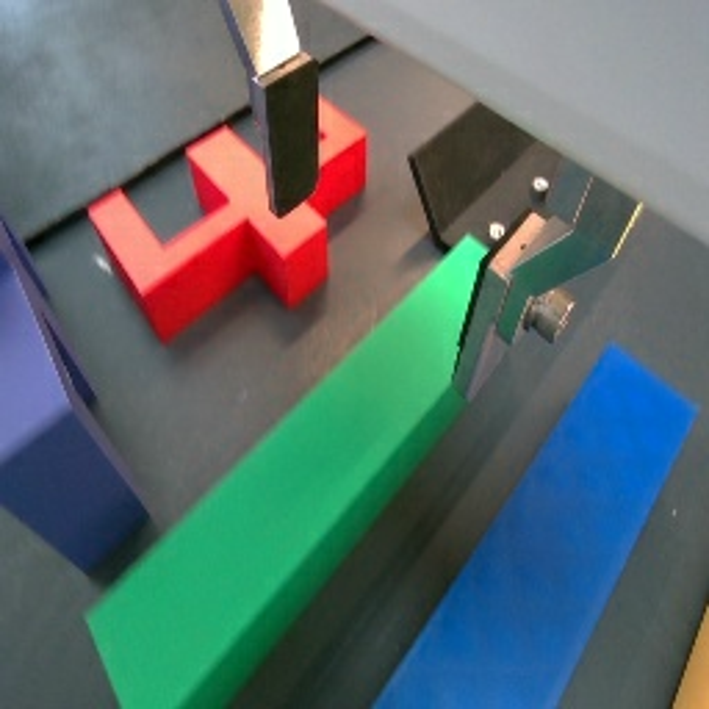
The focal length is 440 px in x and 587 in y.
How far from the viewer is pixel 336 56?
0.375 meters

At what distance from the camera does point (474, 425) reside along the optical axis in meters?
0.209

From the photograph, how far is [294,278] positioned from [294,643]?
13.4 centimetres

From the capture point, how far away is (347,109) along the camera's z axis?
13.47 inches

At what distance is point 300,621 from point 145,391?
0.117 m

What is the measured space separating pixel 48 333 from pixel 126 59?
0.634 feet

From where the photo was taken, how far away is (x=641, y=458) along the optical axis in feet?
0.524

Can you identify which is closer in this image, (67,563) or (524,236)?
(524,236)

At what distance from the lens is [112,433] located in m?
0.208

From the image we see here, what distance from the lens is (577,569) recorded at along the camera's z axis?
14.1 cm

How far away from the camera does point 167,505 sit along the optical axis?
7.50 inches

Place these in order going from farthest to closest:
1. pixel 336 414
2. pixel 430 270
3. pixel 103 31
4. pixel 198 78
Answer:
pixel 198 78 > pixel 103 31 > pixel 430 270 > pixel 336 414

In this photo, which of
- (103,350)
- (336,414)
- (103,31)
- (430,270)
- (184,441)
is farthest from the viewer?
(103,31)

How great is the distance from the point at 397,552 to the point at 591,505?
7.4cm

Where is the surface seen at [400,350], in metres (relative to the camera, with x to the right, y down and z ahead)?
(0.023, -0.002, 0.184)

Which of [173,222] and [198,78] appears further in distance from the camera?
[198,78]

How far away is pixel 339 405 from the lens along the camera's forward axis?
17.1 cm

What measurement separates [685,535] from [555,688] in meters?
0.103

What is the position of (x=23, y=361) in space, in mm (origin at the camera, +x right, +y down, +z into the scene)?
(-108, 1, 144)

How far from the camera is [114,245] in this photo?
22.6 cm

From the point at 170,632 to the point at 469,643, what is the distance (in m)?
0.092

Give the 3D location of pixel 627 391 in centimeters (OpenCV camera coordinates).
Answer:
(11.3, 1.0, 17.4)
